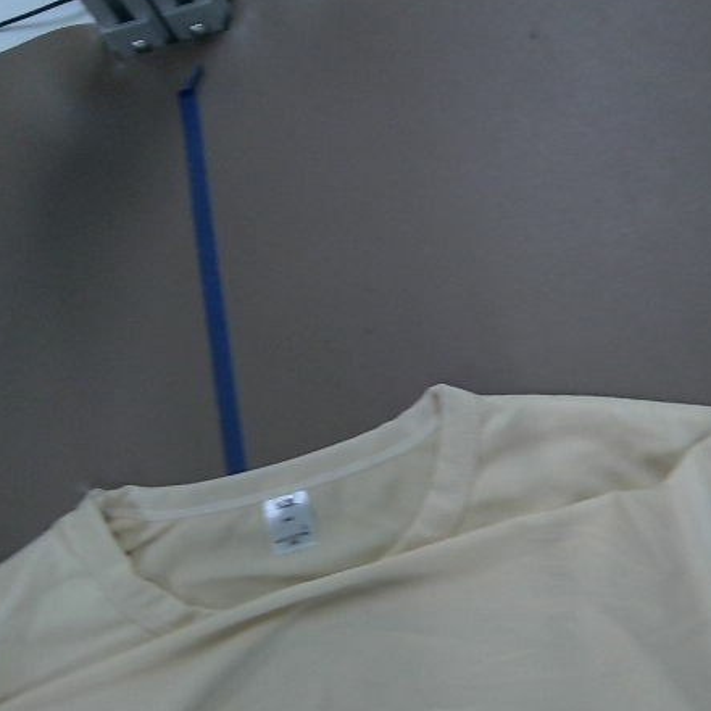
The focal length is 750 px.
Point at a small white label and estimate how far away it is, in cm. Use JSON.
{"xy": [286, 515], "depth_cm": 34.6}
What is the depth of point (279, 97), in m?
0.397
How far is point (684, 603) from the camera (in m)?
0.316
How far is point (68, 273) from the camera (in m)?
0.391
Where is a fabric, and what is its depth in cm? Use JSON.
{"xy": [537, 579], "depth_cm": 32.6}
